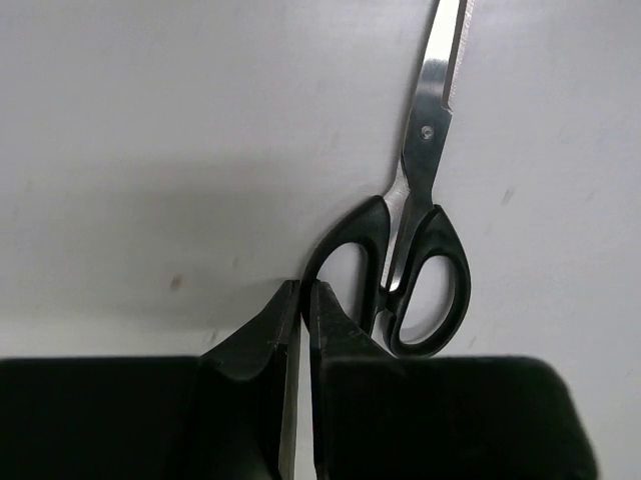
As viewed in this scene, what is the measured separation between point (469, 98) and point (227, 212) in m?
0.094

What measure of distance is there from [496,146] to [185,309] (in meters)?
0.132

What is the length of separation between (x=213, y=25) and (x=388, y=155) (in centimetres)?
7.1

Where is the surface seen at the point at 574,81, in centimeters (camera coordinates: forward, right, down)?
(13.4, 8.7, -5.7)

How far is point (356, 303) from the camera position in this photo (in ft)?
0.503

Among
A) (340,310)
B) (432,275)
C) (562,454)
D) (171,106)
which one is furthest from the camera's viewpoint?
(432,275)

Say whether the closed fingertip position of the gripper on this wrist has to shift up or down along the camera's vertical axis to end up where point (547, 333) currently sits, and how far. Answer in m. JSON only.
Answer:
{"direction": "down", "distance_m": 0.022}

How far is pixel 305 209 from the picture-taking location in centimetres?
14.4

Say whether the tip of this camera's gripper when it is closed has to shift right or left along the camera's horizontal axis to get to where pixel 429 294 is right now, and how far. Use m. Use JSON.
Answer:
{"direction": "right", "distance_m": 0.048}

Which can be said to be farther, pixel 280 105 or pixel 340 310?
pixel 280 105

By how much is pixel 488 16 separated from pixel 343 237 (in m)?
0.086

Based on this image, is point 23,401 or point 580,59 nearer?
point 23,401

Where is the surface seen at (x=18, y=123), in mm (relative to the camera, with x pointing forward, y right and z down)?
(129, -101, -41)

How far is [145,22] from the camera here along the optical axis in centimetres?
12.1

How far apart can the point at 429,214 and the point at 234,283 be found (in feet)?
0.254

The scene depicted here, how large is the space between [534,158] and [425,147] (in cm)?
4.3

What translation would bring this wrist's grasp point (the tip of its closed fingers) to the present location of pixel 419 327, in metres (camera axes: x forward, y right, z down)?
(0.011, 0.045, 0.017)

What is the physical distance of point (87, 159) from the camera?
13.4cm

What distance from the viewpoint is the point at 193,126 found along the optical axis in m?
0.132

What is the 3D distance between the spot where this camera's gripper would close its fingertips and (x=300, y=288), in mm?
10

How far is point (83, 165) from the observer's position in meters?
0.135

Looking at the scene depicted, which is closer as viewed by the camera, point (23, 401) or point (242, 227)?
point (23, 401)

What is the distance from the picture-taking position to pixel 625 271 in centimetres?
15.9

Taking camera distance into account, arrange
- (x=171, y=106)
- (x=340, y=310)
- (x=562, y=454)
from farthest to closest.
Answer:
(x=171, y=106) → (x=340, y=310) → (x=562, y=454)

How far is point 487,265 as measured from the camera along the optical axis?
155mm

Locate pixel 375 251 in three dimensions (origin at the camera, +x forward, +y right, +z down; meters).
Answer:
(0.142, 0.019, 0.002)

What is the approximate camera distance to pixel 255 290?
154mm
